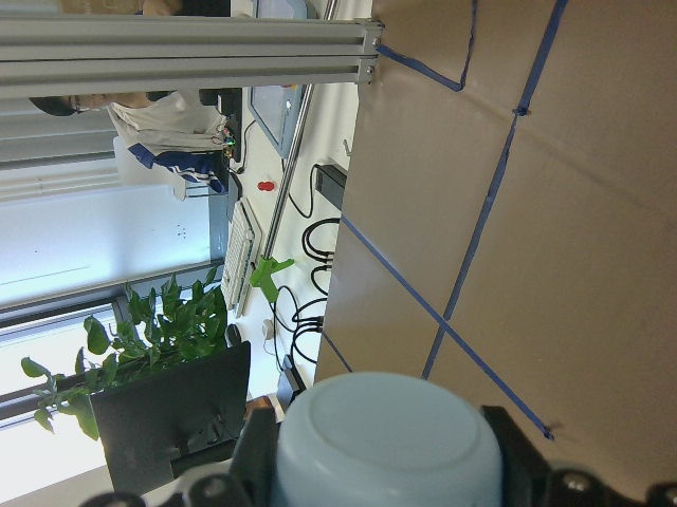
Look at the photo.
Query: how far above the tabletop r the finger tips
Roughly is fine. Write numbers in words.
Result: twenty-eight centimetres
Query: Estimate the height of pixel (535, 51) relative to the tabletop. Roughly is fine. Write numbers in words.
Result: zero centimetres
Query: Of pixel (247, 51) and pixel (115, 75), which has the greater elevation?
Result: pixel (115, 75)
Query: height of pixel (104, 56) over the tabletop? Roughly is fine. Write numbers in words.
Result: twenty-nine centimetres
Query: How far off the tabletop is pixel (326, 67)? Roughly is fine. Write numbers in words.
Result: seven centimetres
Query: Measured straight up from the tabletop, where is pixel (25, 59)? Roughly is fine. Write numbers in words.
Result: thirty-five centimetres
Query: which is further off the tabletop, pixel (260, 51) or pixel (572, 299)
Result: pixel (260, 51)
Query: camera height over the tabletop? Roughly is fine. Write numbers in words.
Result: thirty-six centimetres
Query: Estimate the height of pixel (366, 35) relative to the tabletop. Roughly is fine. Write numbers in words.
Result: three centimetres
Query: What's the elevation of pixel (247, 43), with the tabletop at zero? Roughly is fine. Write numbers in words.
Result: sixteen centimetres
